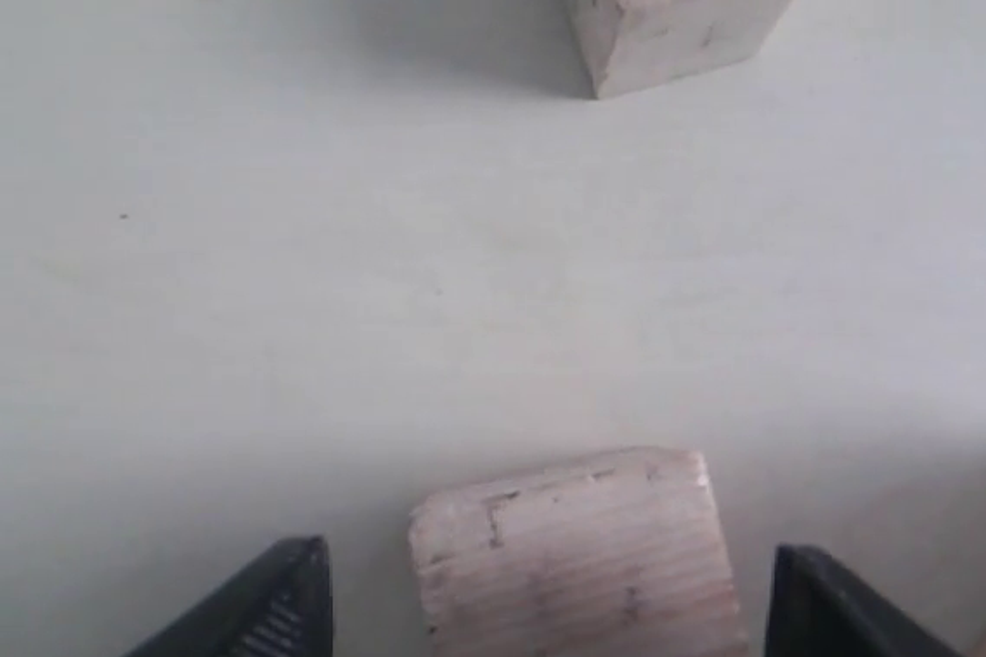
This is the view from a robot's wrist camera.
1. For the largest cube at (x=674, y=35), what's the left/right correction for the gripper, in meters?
0.023 m right.
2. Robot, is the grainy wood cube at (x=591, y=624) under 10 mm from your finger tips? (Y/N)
N.
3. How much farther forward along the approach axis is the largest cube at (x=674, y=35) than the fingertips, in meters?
0.083 m.
